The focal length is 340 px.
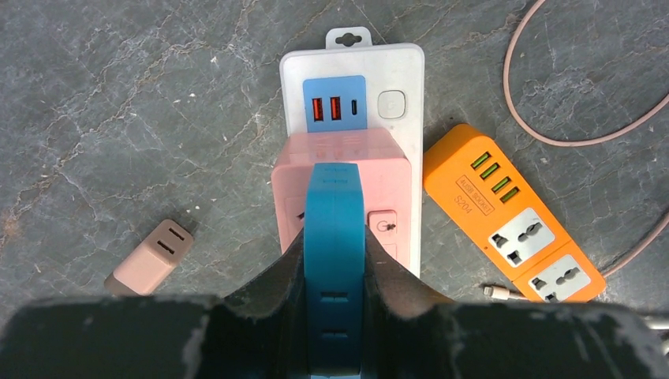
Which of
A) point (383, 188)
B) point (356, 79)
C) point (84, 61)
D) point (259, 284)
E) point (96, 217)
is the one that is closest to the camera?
point (259, 284)

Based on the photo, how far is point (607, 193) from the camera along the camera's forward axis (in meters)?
0.247

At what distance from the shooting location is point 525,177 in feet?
0.788

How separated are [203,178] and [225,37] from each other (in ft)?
0.303

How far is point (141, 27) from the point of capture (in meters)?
0.198

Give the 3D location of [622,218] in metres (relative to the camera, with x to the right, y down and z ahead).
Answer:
(0.213, 0.021, 0.255)

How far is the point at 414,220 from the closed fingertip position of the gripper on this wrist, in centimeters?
8.2

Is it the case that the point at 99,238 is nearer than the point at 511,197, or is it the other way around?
the point at 511,197

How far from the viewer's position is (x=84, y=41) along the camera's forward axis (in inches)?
7.85

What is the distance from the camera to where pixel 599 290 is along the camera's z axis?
241 mm

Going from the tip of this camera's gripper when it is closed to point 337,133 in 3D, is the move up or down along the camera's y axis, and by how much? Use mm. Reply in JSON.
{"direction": "up", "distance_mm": 49}

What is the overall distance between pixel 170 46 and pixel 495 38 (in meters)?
0.195

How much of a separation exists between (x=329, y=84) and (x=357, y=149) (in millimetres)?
50

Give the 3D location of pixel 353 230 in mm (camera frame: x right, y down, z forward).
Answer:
(4, 10, 90)

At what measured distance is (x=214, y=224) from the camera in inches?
9.69

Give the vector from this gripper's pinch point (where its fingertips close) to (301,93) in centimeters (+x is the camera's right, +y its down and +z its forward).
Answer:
(-1.9, -7.1, 3.6)

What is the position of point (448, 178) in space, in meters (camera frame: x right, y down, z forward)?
(0.065, -0.007, 0.205)

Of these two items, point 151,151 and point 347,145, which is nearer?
point 347,145

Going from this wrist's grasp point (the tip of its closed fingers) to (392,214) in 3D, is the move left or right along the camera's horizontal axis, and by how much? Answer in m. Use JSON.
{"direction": "right", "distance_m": 0.024}

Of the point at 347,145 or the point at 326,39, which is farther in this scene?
the point at 326,39

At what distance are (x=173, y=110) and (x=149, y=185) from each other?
57 millimetres

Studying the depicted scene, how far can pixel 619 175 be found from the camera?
9.53 inches

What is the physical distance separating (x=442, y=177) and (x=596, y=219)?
0.473ft

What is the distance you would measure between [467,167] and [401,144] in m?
0.043

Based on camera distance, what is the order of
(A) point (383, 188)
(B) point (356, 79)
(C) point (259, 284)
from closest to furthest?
(C) point (259, 284), (A) point (383, 188), (B) point (356, 79)

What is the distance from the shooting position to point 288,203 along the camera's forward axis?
14.5 cm

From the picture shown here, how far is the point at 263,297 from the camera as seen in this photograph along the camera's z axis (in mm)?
76
